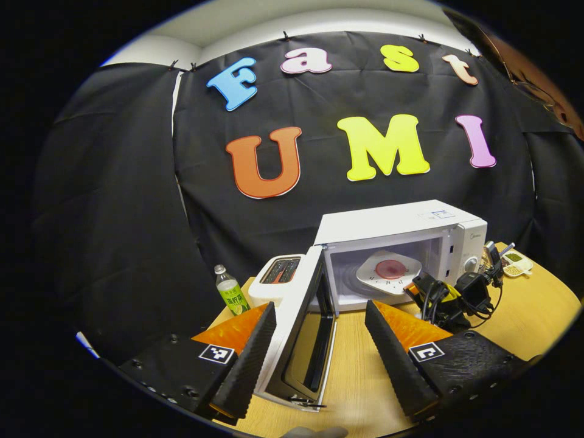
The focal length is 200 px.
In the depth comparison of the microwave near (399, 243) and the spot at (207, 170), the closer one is the microwave near (399, 243).
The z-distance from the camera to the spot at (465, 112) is 0.462m.
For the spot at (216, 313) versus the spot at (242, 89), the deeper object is the spot at (216, 313).
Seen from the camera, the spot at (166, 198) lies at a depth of 0.656m.
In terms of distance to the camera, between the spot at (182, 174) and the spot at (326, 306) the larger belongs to the spot at (182, 174).
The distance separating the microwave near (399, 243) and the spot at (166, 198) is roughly 0.799m.
